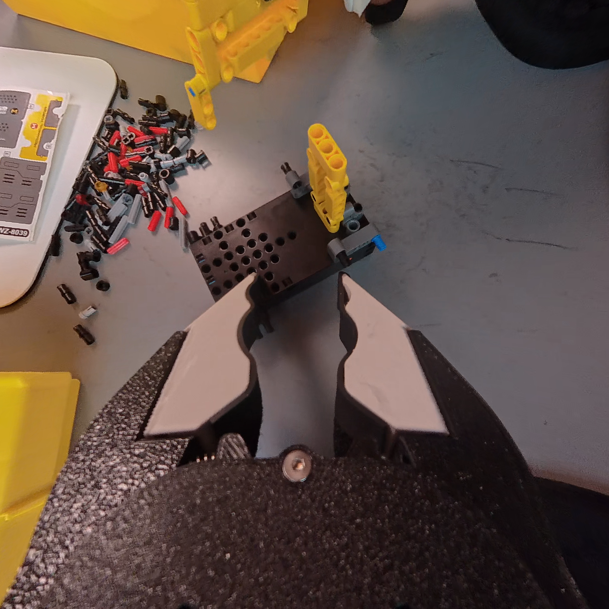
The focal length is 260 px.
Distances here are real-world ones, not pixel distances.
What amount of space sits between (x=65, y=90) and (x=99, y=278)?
0.177 metres

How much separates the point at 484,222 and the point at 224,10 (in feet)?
0.591

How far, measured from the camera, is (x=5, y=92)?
210 mm

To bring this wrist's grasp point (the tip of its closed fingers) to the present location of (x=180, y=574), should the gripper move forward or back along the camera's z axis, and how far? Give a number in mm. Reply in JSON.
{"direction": "back", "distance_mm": 114}

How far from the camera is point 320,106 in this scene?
201 mm

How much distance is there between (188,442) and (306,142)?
0.209m

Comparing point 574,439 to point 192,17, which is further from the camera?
point 574,439

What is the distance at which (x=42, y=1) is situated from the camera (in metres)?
0.216

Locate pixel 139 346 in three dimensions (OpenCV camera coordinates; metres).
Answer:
(-0.115, 0.029, 0.178)

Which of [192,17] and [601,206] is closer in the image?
[192,17]

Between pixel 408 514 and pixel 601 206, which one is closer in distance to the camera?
pixel 408 514

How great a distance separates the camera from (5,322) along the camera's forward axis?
189 mm

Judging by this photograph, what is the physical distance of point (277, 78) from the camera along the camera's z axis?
209 mm

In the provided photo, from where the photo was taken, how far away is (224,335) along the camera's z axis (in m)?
0.092

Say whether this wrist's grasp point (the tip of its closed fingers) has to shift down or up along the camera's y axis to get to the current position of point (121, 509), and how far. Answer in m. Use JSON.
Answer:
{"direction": "down", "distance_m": 0.052}

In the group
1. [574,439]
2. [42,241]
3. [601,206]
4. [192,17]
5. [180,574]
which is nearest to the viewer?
[180,574]

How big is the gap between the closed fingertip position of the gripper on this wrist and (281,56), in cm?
20.1

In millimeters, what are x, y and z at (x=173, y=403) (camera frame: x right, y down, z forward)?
(-35, 26, 68)

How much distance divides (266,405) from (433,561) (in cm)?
13.3

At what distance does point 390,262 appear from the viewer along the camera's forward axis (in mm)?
174

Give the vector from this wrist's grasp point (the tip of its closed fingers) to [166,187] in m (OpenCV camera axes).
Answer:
(-0.106, -0.075, 0.043)

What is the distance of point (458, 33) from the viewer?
20.1 cm

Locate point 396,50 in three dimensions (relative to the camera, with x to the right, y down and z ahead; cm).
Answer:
(7.3, -20.2, 20.3)

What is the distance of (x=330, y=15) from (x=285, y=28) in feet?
0.441

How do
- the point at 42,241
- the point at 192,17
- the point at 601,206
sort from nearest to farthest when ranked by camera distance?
the point at 192,17, the point at 601,206, the point at 42,241

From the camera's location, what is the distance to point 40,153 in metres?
0.204
